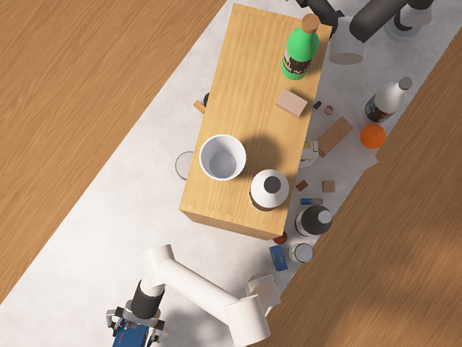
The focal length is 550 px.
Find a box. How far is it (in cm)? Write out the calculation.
Position in the image: (278, 258)
Edge pixels: (274, 246), (282, 270)
Span in the image = √((282 − 274)² + (270 − 246)²) = 25 px
Actual span ≈ 6.8 cm
Distance from the camera = focal length × actual span / span in the image = 550 × 6.8 / 25 = 149.6 cm
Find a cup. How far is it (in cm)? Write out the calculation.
Position in the image: (222, 157)
Edge pixels: (199, 157), (245, 157)
Span in the image = 245 − 199 = 46 px
Actual span ≈ 8.9 cm
Distance from the camera = focal length × actual span / span in the image = 550 × 8.9 / 46 = 106.4 cm
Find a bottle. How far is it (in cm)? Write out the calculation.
Position in the image: (313, 221)
Edge pixels: (307, 208), (319, 233)
Span in the image = √((319 − 307)² + (233 − 208)²) = 28 px
Actual span ≈ 7.1 cm
Distance from the camera = focal length × actual span / span in the image = 550 × 7.1 / 28 = 139.5 cm
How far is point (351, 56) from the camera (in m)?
1.32
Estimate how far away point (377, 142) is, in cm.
156.9
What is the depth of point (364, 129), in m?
1.58
